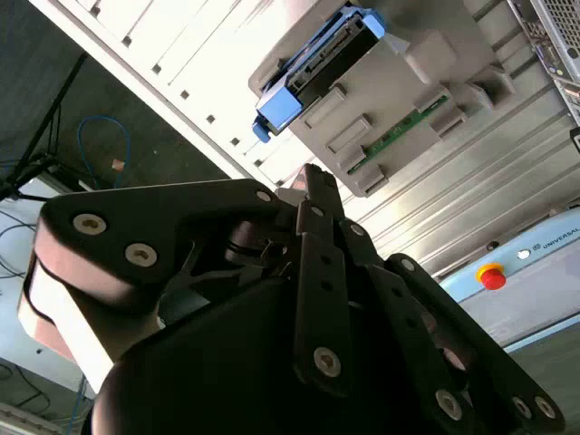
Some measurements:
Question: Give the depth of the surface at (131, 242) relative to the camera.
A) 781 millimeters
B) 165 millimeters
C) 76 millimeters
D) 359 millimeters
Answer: C

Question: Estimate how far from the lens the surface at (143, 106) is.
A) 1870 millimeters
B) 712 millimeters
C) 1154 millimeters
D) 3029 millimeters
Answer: C

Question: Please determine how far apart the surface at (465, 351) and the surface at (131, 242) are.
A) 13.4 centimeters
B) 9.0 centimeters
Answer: B

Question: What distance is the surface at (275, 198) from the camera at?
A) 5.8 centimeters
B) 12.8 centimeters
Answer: B

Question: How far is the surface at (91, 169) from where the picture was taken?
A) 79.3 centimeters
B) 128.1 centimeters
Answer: B

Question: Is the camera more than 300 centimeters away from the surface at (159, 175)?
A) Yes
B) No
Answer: B

